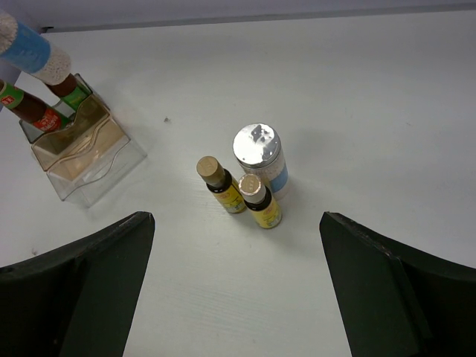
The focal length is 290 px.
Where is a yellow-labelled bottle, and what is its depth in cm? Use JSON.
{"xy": [222, 185], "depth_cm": 38.0}
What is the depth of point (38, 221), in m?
0.573
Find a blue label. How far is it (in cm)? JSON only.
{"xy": [28, 52], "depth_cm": 41.0}
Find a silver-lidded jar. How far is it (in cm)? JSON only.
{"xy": [256, 143], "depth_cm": 35.0}
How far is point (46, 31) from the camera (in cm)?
84.7
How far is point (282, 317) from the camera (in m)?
0.406
